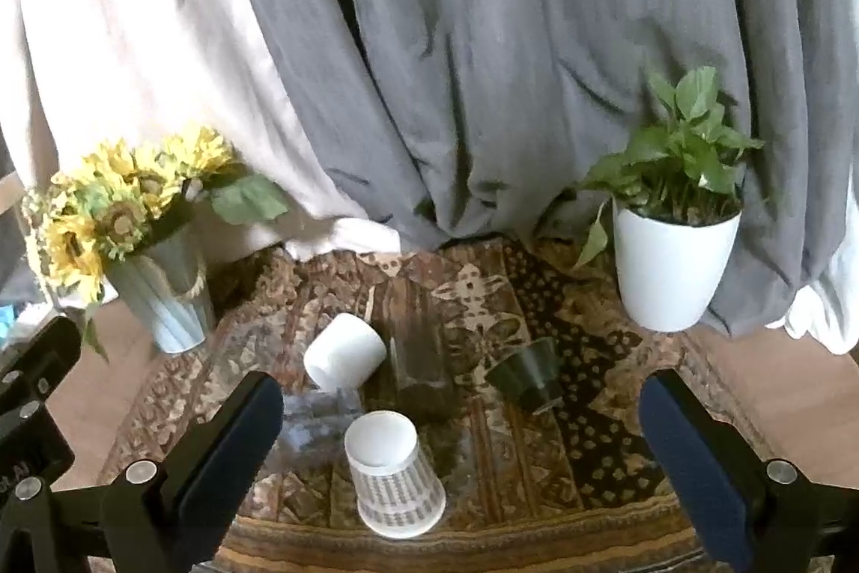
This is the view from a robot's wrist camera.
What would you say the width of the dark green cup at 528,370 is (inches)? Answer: 2.3 inches
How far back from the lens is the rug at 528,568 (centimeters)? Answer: 27.9 centimeters
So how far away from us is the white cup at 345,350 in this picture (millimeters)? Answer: 438 millimeters
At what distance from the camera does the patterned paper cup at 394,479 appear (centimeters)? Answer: 28.4 centimeters
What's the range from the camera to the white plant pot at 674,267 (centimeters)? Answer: 42.0 centimeters
